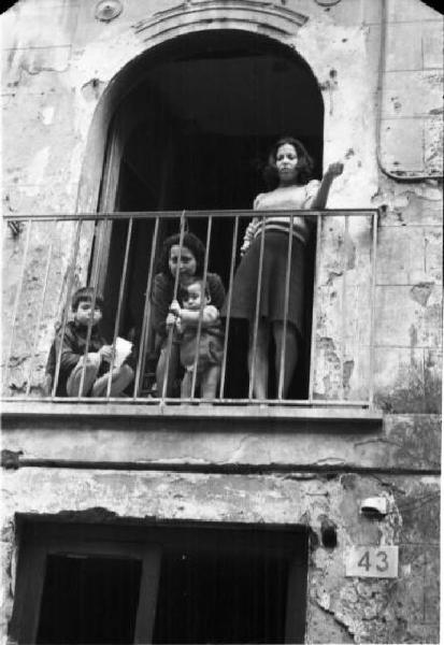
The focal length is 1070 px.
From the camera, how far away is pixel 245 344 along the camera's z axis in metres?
7.16

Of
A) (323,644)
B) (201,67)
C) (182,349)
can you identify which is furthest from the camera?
(201,67)

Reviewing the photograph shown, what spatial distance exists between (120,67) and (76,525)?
3.35m

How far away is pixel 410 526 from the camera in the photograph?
5844mm

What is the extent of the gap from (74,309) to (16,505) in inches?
54.0

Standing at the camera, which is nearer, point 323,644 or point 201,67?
point 323,644

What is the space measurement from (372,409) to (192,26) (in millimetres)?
3291

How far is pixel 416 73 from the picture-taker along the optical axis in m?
7.19

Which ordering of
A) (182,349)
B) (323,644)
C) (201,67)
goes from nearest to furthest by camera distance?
(323,644) < (182,349) < (201,67)

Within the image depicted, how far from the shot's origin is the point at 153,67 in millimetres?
7977

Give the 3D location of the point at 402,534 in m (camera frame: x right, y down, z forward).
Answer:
(0.98, 1.16, 5.83)

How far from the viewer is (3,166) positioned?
7621mm

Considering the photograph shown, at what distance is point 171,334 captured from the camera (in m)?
6.51

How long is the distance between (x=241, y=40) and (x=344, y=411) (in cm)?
313

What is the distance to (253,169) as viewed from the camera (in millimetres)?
9727

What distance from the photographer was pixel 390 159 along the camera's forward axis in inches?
273

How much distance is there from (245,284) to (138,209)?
1996 mm

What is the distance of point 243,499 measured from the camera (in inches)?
237

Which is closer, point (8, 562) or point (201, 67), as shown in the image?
point (8, 562)

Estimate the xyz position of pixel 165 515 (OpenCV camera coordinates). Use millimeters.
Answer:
(-323, 1093, 6066)

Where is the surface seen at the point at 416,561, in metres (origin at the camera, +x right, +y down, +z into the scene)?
(1.04, 1.28, 5.75)

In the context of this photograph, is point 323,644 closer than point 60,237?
Yes

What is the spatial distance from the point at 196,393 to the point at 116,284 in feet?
4.71
